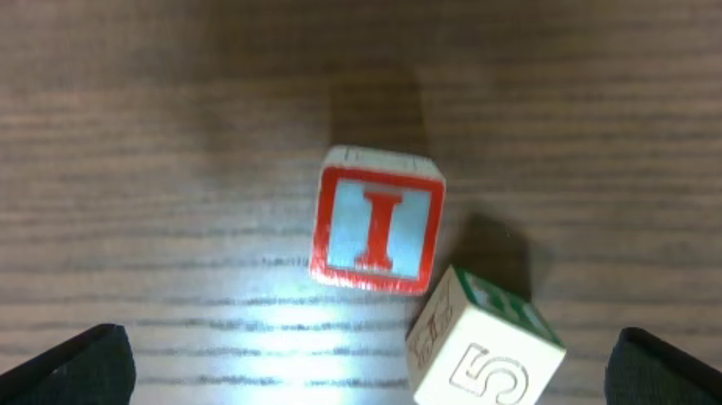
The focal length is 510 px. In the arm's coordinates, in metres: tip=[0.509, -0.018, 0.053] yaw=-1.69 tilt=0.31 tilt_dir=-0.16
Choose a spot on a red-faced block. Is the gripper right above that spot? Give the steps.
Red-faced block: at (381, 203)
Going straight down, the gripper lands at: (359, 291)
Gap right in the image ≈ 0.004 m
Gap up in the image ≈ 0.022 m
Image right, in the arm's axes = (cos(yaw), sin(yaw)) = (cos(-1.69), sin(-1.69)) = (-0.119, -0.993)
Image up, in the arm's axes = (-sin(yaw), cos(yaw)) = (0.993, -0.119)
Move = gap right · image right + gap up · image up = 0.004 · (-0.119, -0.993) + 0.022 · (0.993, -0.119) = (0.021, -0.007) m
Target = tip + move = (0.509, -0.018) + (0.021, -0.007) = (0.530, -0.025) m
Length of the move = √(0.021² + (-0.007)²) = 0.022 m
Lined up (within 0.02 m)? 0.022 ≥ 0.02, so no
